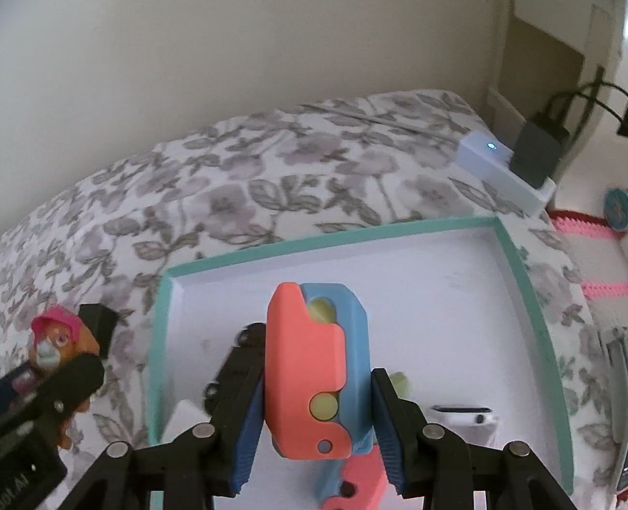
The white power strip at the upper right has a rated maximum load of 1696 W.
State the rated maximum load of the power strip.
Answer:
1696 W
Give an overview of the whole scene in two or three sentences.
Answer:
A black two-fingered gripper is holding up a coral and blue piece with yellow-green round parts over a white tray edged in teal, which has a few other objects in it. The tray sits on a cloth with a grey floral pattern, next to a plain pale wall. A small figure with a pink cap is at the left, and a white power strip with a black plug is at the upper right.
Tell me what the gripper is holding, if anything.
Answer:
a coral and blue block-like object
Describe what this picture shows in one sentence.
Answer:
A black robotic gripper holds a coral and blue object above a white tray with a teal rim, set on a grey and white floral cloth.
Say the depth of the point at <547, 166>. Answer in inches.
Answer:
7.9 inches
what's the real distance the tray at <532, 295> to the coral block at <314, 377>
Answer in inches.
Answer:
7.1 inches
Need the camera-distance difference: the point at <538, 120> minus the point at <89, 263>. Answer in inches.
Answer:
-4.4 inches
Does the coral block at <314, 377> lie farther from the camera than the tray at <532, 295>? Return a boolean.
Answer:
false
